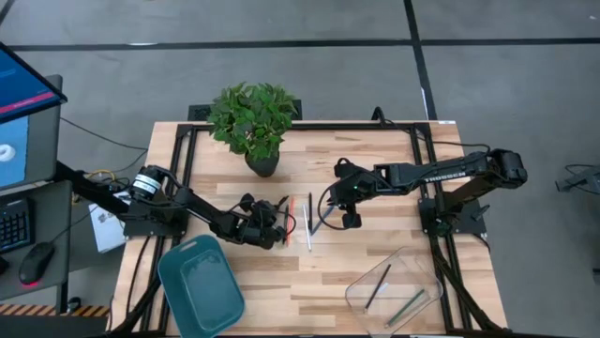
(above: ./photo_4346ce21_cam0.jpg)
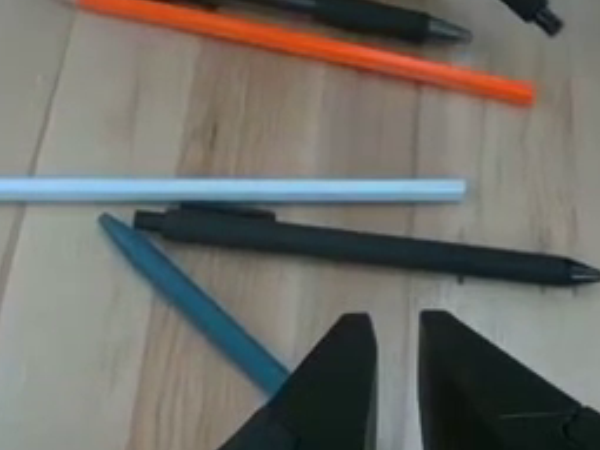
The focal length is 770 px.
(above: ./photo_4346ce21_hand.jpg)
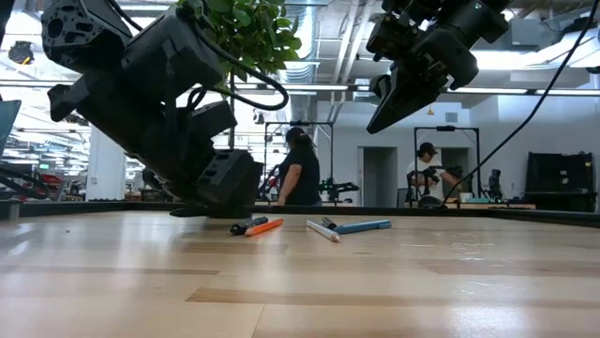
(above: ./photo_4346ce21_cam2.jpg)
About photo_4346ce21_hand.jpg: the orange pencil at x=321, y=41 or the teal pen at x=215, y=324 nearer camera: The teal pen
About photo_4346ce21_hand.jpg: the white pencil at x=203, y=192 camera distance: 24 cm
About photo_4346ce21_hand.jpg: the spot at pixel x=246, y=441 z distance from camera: 7 cm
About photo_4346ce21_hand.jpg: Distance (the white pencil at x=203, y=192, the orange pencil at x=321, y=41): 7 cm
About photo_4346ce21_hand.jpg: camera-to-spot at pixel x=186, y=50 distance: 26 cm
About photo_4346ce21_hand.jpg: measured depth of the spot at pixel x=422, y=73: 26 cm
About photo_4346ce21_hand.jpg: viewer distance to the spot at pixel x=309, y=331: 23 cm
